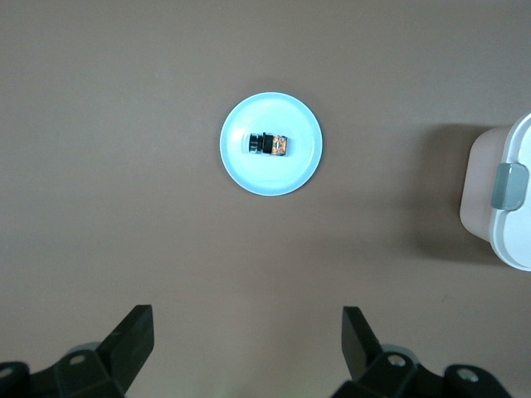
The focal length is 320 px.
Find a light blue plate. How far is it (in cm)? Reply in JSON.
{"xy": [274, 178], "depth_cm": 60.2}
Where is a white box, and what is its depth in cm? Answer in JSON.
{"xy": [510, 224], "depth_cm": 44.9}
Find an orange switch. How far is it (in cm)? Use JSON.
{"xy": [270, 143], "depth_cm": 56.5}
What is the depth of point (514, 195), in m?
0.441
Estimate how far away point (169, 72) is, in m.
0.586
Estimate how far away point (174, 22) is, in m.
0.573
